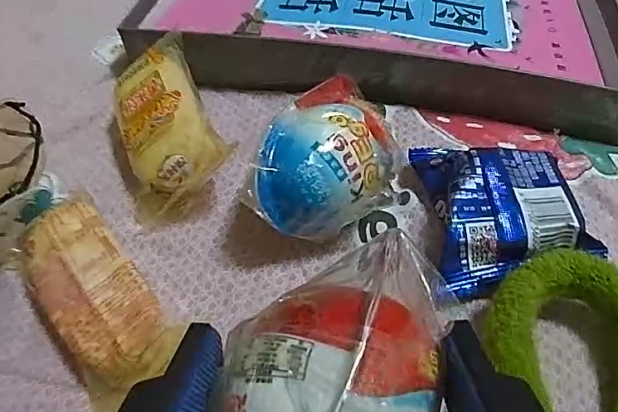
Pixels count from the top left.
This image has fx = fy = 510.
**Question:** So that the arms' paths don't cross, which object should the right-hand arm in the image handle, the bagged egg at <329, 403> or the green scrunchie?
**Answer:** the green scrunchie

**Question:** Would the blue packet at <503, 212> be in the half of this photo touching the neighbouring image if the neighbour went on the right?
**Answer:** yes

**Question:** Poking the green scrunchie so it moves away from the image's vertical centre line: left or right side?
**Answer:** left

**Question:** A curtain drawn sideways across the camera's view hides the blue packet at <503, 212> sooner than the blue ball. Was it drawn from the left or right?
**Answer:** right

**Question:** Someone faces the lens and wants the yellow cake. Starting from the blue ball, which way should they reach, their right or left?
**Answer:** right

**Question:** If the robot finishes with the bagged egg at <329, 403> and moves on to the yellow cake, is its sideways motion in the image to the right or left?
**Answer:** left

